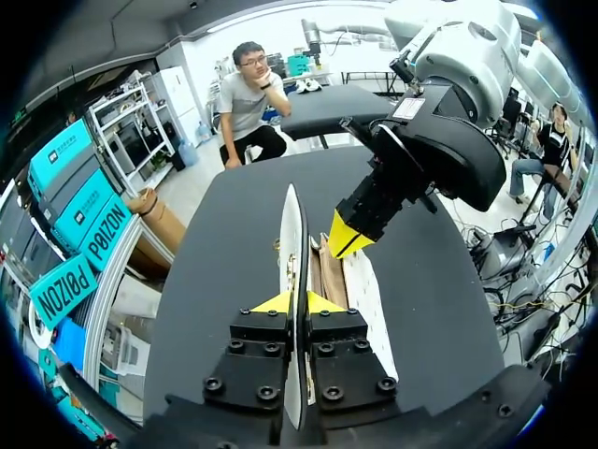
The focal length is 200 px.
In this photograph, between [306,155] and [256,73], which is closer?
[306,155]

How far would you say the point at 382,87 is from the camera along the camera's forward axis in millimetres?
3854

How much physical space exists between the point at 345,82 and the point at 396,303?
5.027 metres

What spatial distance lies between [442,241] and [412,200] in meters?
0.264

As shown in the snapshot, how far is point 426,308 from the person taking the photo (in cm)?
25.6

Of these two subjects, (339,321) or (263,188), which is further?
(263,188)

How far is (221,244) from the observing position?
451 millimetres

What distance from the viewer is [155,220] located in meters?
0.827

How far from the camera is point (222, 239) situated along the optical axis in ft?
1.514

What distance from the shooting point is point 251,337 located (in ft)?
0.243

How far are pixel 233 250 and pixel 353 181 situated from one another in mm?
357

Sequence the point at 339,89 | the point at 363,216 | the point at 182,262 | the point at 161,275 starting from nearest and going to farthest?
1. the point at 363,216
2. the point at 182,262
3. the point at 161,275
4. the point at 339,89

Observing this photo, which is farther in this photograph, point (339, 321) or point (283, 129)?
point (283, 129)

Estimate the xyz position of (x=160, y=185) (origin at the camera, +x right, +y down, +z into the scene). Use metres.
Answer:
(-2.526, -0.677, 2.929)

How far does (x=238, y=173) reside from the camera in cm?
68.0

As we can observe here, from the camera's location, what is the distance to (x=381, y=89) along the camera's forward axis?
12.751ft

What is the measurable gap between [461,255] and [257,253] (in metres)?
0.432

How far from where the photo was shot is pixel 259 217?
1.609 ft

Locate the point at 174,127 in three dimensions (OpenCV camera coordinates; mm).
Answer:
(-2520, -1926, 3092)

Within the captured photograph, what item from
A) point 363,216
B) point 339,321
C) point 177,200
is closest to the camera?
point 339,321

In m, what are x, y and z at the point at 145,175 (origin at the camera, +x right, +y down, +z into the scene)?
(-2.784, -0.860, 2.725)

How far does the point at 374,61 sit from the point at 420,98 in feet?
16.654

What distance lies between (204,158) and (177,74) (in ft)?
7.639
